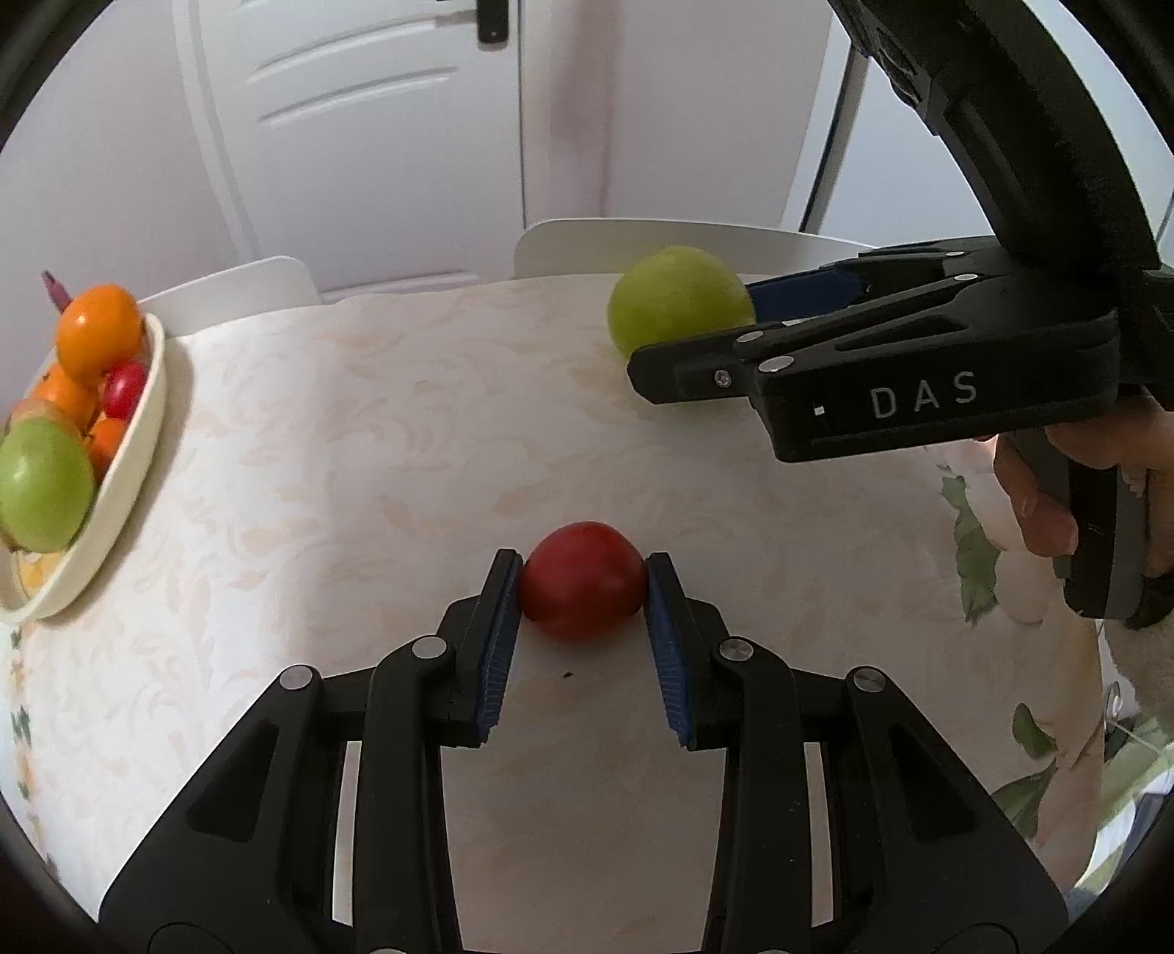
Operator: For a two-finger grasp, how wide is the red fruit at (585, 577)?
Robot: ~3.2cm
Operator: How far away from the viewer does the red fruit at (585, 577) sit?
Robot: ~10.4cm
